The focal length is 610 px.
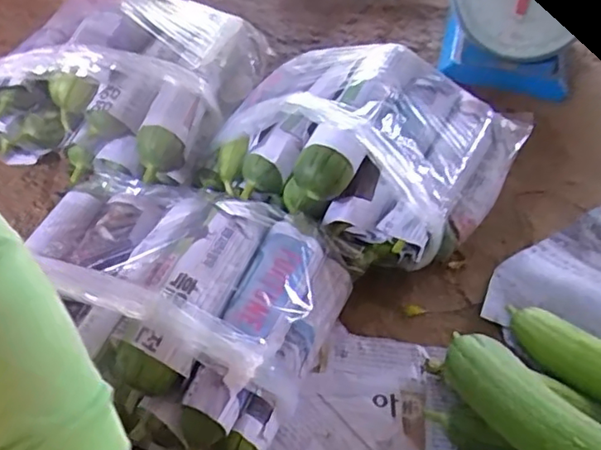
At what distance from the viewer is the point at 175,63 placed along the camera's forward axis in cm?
73.1

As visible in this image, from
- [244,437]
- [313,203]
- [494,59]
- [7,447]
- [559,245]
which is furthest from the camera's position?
[494,59]

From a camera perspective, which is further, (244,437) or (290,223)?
(290,223)

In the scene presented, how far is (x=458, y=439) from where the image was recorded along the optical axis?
1.738 ft

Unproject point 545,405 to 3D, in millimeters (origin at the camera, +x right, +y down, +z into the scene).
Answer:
(179, 132, 448)

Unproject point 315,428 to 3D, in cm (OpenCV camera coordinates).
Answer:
(1.4, 18.5, 55.9)

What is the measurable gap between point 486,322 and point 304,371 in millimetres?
208

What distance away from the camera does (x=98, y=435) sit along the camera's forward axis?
347mm

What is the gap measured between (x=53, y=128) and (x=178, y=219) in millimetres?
268

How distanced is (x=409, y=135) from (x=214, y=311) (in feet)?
0.92

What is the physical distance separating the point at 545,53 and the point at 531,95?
0.06 m

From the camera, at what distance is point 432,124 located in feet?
2.24

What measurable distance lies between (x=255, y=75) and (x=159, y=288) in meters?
0.44

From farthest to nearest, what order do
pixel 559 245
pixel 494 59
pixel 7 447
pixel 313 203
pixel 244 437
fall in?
1. pixel 494 59
2. pixel 559 245
3. pixel 313 203
4. pixel 244 437
5. pixel 7 447

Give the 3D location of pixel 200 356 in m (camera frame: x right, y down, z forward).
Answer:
(-0.080, 0.106, 0.495)

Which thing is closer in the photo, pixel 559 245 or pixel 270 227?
pixel 270 227

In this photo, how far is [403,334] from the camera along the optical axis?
62.9 centimetres

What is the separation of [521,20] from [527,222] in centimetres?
34.4

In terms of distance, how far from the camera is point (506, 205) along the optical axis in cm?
76.0

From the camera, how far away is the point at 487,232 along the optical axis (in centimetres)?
73.5

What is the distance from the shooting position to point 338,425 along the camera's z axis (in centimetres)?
56.5

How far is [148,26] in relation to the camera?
2.526 feet

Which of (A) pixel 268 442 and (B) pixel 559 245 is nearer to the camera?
(A) pixel 268 442
